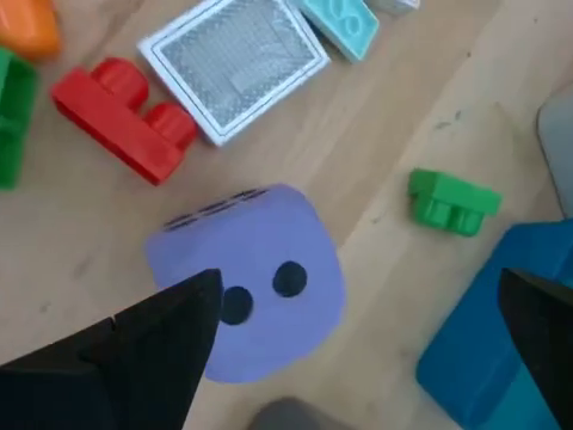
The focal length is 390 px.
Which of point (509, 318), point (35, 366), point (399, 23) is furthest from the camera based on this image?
point (399, 23)

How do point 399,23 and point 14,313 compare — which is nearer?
point 14,313

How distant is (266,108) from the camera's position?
23.0 centimetres

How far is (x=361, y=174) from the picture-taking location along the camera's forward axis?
10.77 inches

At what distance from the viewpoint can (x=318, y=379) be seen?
27.5 cm

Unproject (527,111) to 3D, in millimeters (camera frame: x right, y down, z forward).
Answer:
(212, -91, 320)

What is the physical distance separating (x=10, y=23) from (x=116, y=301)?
145 millimetres

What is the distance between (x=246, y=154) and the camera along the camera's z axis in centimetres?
24.7

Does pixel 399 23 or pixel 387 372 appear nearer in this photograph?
pixel 399 23

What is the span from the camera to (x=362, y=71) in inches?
10.51

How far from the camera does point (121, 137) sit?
0.639ft

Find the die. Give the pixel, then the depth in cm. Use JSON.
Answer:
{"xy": [247, 283], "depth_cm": 17.2}

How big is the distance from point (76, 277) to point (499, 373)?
0.282 m

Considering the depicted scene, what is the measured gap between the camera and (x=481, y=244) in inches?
12.45

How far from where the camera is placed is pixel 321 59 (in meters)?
0.238

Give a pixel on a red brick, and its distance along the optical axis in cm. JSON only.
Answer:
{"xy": [128, 112], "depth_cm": 19.6}

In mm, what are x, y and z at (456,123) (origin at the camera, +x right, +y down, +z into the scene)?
(136, -73, 297)

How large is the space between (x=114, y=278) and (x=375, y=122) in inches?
7.76

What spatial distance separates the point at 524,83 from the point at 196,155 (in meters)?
0.284

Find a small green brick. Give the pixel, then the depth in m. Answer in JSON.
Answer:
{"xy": [453, 200], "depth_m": 0.265}
